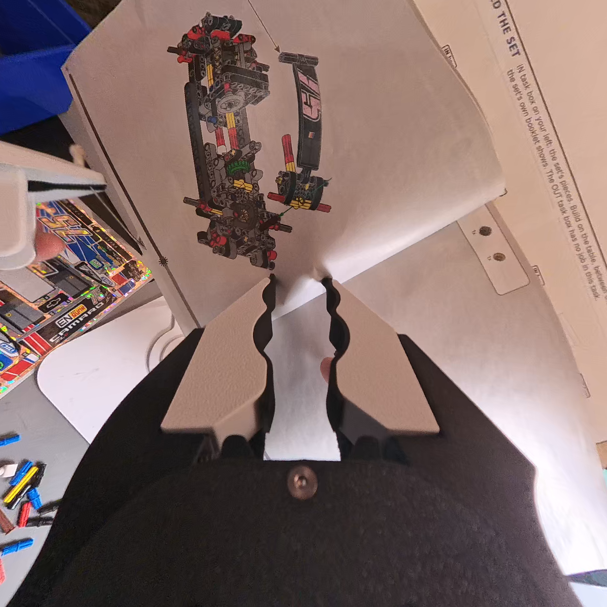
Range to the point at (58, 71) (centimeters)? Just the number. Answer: 24.4
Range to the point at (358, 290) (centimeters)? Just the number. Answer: 15.5
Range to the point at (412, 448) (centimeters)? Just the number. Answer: 5.9
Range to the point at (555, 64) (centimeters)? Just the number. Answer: 13.3
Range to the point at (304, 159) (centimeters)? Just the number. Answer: 13.9
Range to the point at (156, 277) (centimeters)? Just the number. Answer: 17.0
